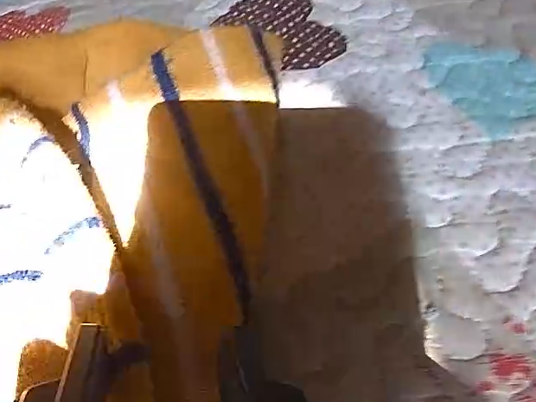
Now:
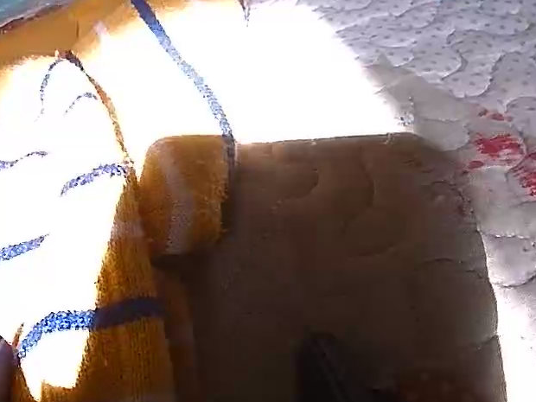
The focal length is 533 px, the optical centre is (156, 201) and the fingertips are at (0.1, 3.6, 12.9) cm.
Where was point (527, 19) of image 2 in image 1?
out of view
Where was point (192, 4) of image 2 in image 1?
[222, 90]
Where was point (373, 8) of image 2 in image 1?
[419, 133]
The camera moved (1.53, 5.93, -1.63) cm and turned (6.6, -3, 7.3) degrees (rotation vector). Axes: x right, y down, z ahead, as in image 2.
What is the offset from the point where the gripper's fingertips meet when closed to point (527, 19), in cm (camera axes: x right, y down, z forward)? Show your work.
Match in image 1: out of view, so can't triangulate
Estimated depth: about 14.5 cm
Right of the camera: about 13.0 cm
Down from the camera: about -6.4 cm
Offset = (right, down, depth) - fingertips = (13.0, -6.4, 14.5) - (0.1, 3.6, 12.9) = (12.9, -10.0, 1.6) cm
Would closing now pinch that exact spot? no
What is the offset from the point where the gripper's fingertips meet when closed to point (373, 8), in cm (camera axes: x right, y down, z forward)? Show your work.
Match in image 1: (419, 133)
Lens distortion: too large to triangulate
Estimated depth: about 18.8 cm
Right of the camera: about 8.6 cm
Down from the camera: about -7.6 cm
Offset = (right, down, depth) - fingertips = (8.6, -7.6, 18.8) - (0.1, 3.6, 12.9) = (8.5, -11.2, 5.9) cm
Would closing now pinch that exact spot? no
